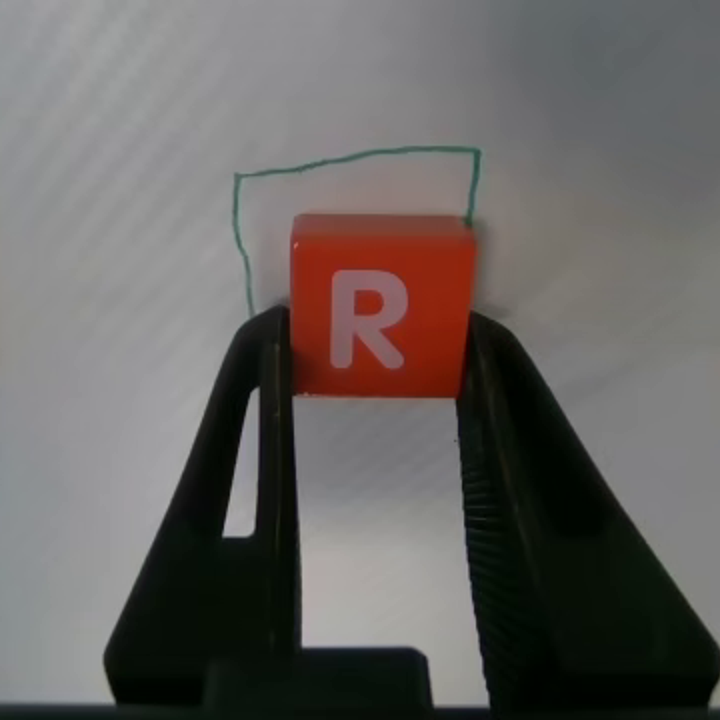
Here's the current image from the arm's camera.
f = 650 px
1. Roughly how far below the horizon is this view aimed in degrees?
57°
